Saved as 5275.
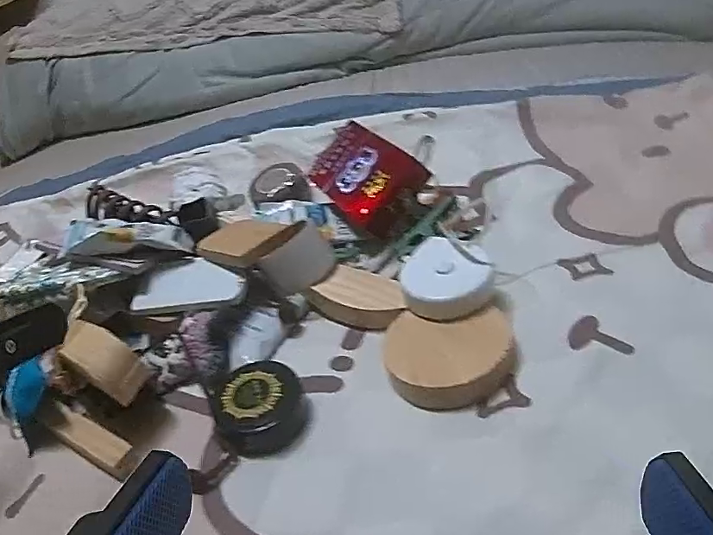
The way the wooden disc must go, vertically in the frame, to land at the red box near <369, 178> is up.
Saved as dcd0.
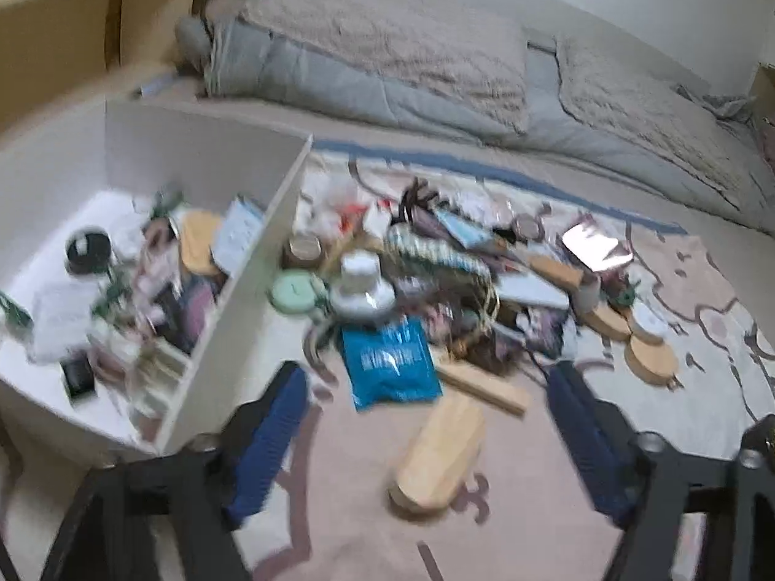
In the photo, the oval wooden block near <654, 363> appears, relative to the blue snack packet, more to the right.
